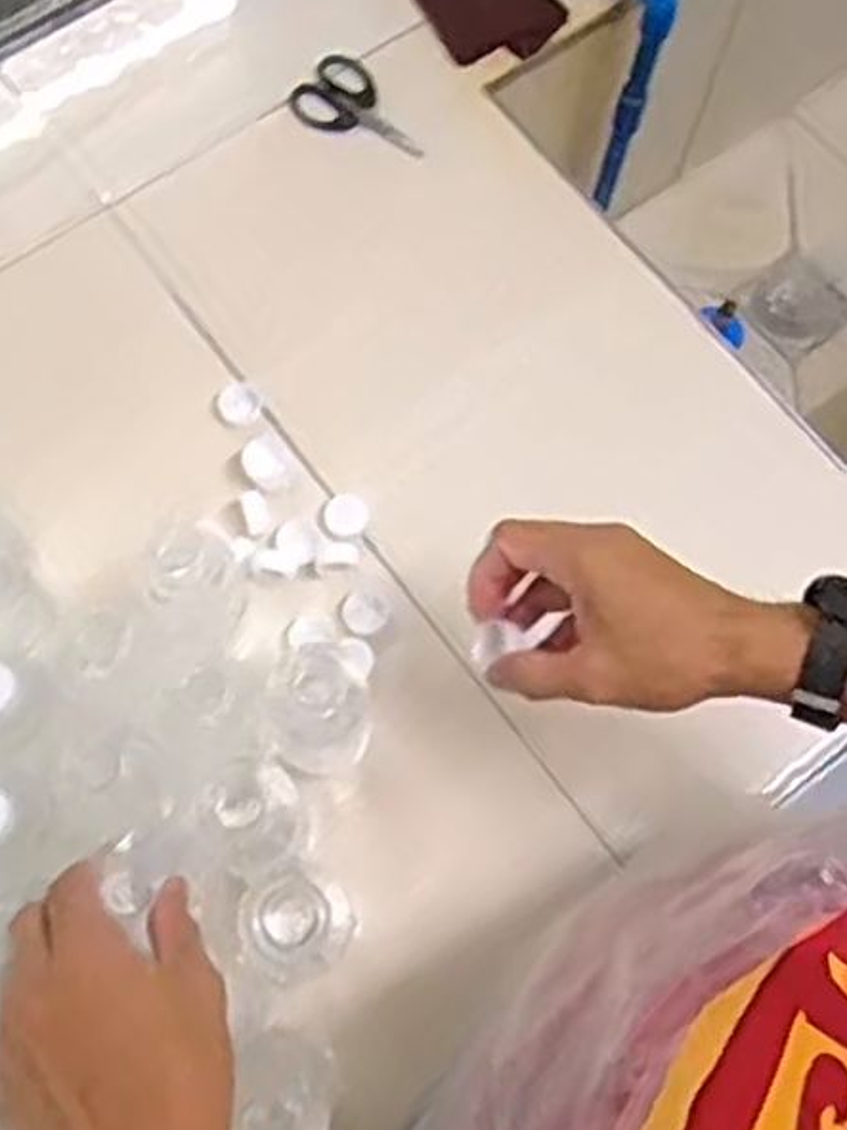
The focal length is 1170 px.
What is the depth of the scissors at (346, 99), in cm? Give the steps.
Edges: (291, 113), (418, 147)
True size across the view ~ 10.0 cm
Size in the image = sqrt((418 - 291)**2 + (147 - 113)**2) = 131 px
Distance from the camera = focal length * true size / size in the image = 1170 * 10.0 / 131 = 89.3 cm
